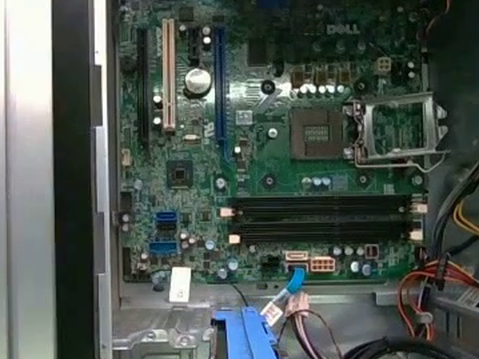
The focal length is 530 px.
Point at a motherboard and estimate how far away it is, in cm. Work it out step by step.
Pixel: (259, 168)
Endpoints: (274, 6), (274, 280)
Apparent size = 280 - 6 = 274 px
True size ≈ 21.9 cm
Distance = focal length × true size / apparent size = 530 × 21.9 / 274 = 42.4 cm
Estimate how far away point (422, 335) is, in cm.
39.8
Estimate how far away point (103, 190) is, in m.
0.27
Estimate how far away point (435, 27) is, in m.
0.41
